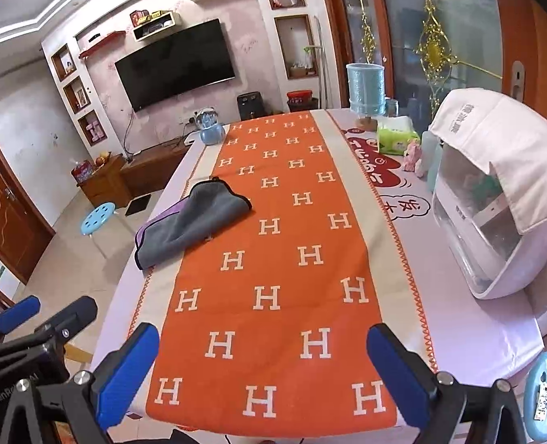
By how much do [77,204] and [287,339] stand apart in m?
3.884

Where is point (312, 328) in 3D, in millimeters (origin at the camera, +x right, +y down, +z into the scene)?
(60, 160, 345)

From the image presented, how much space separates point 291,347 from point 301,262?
0.528 feet

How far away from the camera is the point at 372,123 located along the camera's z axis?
84.4cm

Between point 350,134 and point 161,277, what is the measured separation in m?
0.757

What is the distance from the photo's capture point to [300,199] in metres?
0.586

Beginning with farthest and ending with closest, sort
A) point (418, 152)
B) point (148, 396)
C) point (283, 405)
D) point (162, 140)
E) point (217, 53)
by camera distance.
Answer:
1. point (162, 140)
2. point (217, 53)
3. point (418, 152)
4. point (148, 396)
5. point (283, 405)

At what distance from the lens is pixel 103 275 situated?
1.628m

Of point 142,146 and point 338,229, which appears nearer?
point 338,229

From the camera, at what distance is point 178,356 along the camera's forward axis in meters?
0.339

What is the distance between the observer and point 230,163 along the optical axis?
2.626 feet

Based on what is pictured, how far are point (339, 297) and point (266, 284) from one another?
0.130 m

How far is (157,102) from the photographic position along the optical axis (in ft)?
7.004

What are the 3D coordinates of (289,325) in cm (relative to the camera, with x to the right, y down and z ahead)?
(2.5, 15.8, 35.8)

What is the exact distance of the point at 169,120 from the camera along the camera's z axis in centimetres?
229.1

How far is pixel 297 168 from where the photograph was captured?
0.700 m

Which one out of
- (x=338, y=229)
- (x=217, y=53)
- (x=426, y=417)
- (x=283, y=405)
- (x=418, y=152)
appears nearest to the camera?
(x=426, y=417)

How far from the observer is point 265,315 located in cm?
37.7

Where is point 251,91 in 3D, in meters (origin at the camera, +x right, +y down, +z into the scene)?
(-0.193, -1.267, 2.160)

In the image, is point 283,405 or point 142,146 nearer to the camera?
point 283,405

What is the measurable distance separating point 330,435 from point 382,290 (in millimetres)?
241

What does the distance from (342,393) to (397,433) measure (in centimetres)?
83.8

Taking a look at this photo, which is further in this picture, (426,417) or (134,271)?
(134,271)
